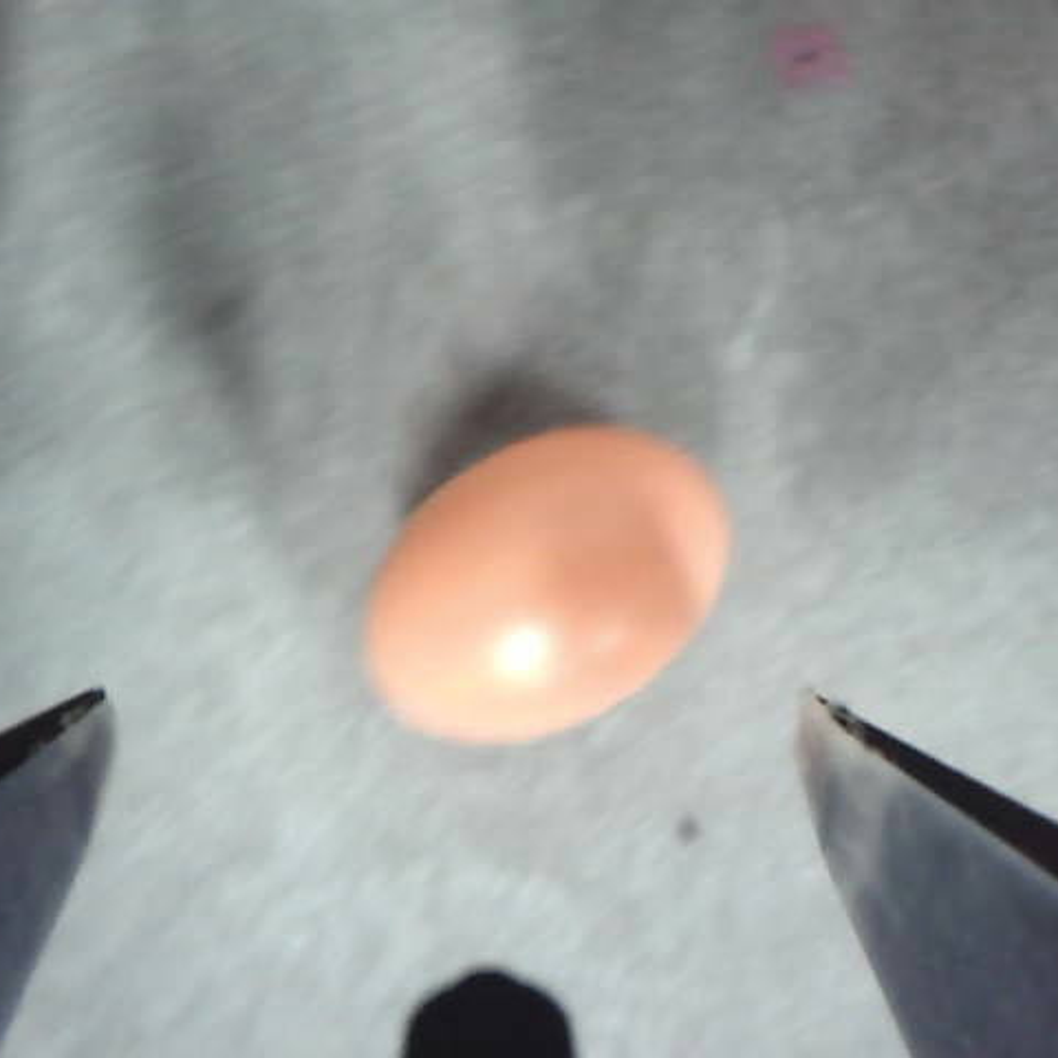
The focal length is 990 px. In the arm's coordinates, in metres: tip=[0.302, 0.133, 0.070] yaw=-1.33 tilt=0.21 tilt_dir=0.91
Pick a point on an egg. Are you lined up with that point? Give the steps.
Egg: at (554, 574)
Going straight down, the gripper lands at: (501, 702)
Error right in the image ≈ 0.007 m
Error up in the image ≈ 0.020 m
Image right, in the arm's axes = (cos(yaw), sin(yaw)) = (cos(-1.33), sin(-1.33)) = (0.238, -0.971)
Image up, in the arm's axes = (-sin(yaw), cos(yaw)) = (0.971, 0.238)
Move = error right × image right + error up × image up = 0.007 × (0.238, -0.971) + 0.020 × (0.971, 0.238) = (0.021, -0.002) m
Goal = tip + move = (0.302, 0.133) + (0.021, -0.002) = (0.323, 0.131) m
Length of the move = √(0.021² + (-0.002)²) = 0.021 m
Lined up (within 0.02 m)? 0.021 ≥ 0.02, so no
